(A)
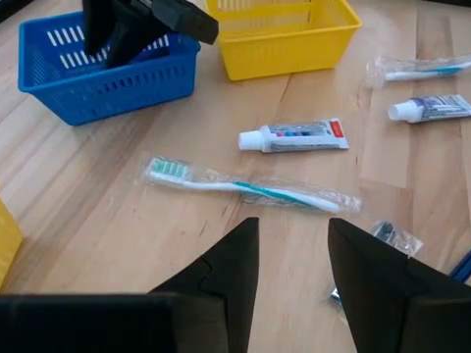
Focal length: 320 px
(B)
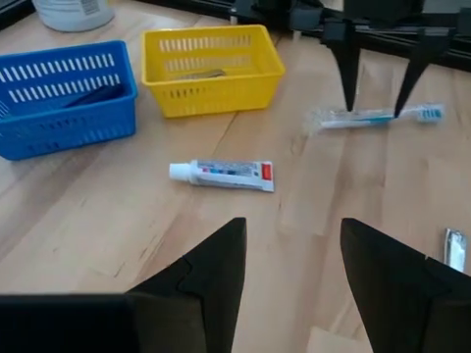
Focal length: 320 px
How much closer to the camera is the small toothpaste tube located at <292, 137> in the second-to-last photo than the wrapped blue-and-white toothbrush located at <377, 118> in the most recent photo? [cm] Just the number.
10

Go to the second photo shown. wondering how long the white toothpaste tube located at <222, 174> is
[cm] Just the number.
10

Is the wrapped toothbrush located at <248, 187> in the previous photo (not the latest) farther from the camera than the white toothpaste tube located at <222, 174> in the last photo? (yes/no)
no

